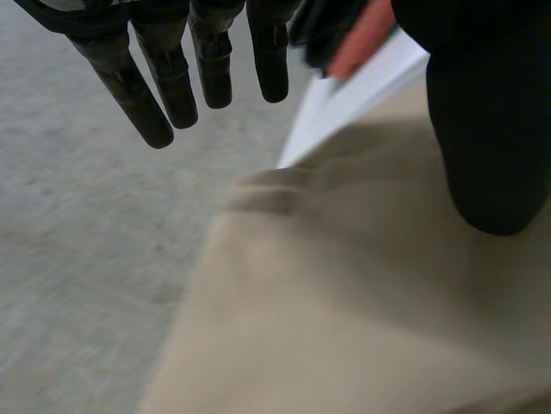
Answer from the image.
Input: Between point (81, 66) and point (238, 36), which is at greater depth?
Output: point (238, 36)
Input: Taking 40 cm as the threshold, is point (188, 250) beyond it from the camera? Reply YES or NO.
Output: YES
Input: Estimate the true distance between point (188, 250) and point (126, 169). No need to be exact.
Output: ~19 cm
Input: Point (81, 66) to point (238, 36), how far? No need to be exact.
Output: ~36 cm
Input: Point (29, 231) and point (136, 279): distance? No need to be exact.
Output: ~18 cm
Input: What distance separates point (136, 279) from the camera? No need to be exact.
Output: ~58 cm
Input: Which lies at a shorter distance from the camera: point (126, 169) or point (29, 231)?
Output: point (29, 231)
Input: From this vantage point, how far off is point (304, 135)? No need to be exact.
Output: ~65 cm
